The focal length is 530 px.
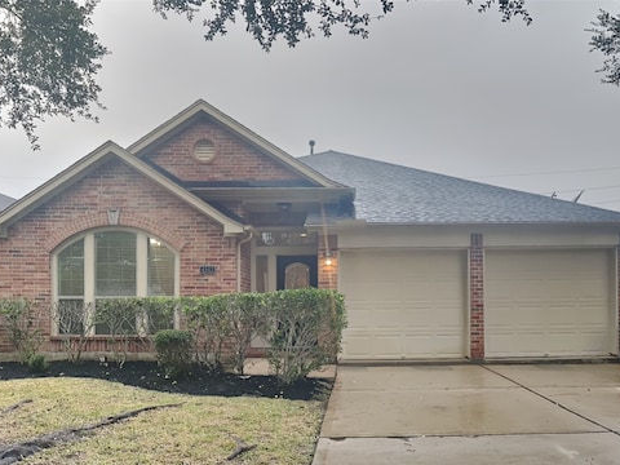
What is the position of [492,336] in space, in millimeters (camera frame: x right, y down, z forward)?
(3880, 2207, 11221)

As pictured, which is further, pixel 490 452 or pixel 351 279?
pixel 351 279

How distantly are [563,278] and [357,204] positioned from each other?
472 cm

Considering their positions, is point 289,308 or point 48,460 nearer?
point 48,460

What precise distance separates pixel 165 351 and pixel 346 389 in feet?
9.66

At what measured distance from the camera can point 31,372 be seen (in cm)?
931

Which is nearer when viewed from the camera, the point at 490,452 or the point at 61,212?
the point at 490,452

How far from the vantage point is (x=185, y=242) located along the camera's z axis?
10673mm

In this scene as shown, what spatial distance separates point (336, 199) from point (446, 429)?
724 cm

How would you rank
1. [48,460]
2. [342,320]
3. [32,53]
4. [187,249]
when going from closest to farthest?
[48,460], [32,53], [342,320], [187,249]

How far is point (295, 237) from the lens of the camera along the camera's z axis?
12512mm

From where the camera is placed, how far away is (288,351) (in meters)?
8.16

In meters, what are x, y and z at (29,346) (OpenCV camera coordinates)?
(-5.19, 2.11, 9.98)

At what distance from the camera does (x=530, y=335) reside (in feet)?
36.9

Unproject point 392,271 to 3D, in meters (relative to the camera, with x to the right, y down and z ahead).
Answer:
(1.75, 0.84, 11.34)

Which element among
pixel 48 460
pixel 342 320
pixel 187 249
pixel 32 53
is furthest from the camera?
pixel 187 249

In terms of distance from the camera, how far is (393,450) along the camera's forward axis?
16.6ft

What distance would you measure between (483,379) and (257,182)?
6440 mm

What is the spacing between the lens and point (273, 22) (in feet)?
20.6

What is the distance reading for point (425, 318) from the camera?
11287 mm

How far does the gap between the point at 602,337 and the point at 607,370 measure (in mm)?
1449

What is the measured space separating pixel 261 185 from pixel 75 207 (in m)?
3.89

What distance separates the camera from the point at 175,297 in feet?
33.4
